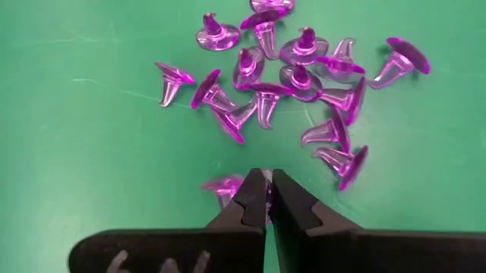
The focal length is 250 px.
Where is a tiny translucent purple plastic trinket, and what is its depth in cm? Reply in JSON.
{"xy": [218, 36], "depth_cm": 13.1}
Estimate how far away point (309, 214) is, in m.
0.066
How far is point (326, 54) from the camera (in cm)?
12.6
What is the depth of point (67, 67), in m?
0.152
